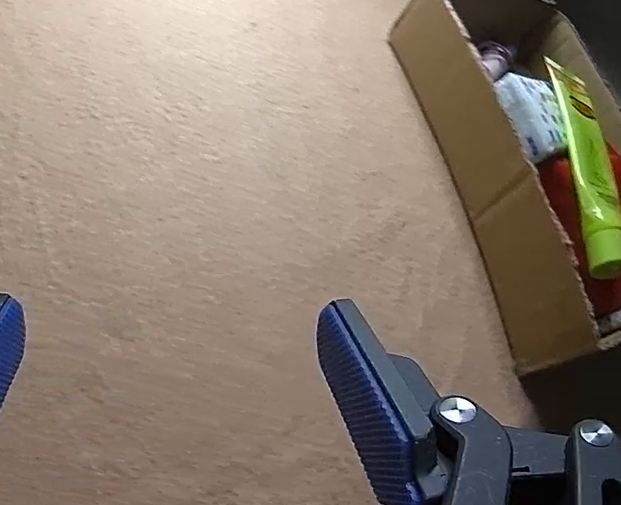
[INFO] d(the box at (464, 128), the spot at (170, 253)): 19.4 centimeters.
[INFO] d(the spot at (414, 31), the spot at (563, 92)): 11.4 centimeters.
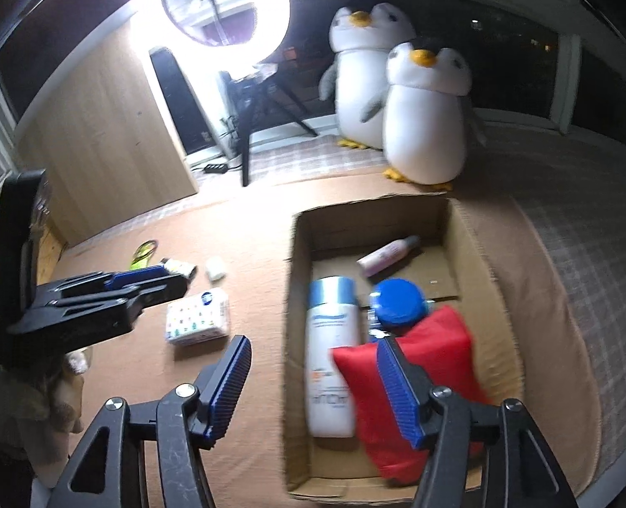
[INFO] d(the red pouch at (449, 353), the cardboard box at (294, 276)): 14.6 centimeters.
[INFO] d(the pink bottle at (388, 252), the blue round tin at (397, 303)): 5.8 centimeters.
